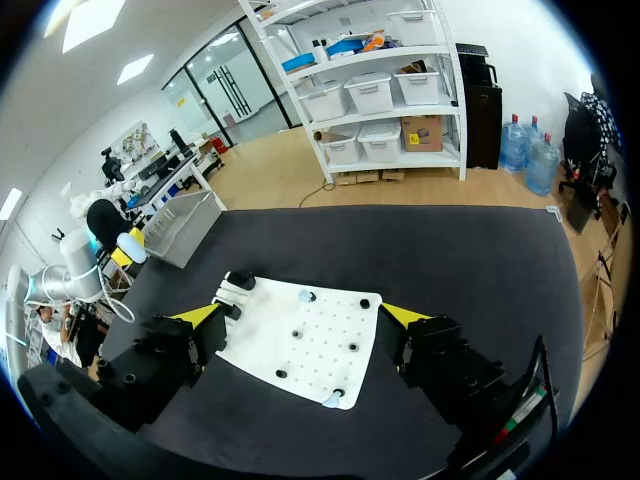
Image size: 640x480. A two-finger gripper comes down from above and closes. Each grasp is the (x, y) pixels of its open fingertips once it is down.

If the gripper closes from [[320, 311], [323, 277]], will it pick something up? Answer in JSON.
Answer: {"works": false, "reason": "misses"}

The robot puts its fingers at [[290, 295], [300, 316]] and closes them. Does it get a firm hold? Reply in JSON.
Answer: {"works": false, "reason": "misses"}

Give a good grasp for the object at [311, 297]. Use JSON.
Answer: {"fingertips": [[303, 305], [310, 285]]}

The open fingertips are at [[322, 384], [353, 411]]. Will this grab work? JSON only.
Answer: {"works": true}

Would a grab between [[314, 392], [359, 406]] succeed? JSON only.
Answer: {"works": true}

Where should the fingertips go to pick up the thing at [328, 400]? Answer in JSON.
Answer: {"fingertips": [[321, 394], [352, 399]]}

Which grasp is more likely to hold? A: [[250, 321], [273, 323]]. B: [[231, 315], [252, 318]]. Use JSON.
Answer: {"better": "B", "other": "misses"}

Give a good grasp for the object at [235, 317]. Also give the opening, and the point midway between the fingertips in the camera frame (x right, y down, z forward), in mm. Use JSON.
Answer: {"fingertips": [[232, 328], [247, 302]], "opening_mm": 51, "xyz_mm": [-109, 134, 313]}

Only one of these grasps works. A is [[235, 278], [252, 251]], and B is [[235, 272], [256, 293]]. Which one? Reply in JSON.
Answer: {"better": "B", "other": "finger_hits_object"}

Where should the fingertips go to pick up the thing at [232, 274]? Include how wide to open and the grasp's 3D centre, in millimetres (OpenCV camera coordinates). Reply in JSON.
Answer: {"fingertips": [[235, 298], [254, 269]], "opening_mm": 64, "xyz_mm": [-111, 90, 360]}

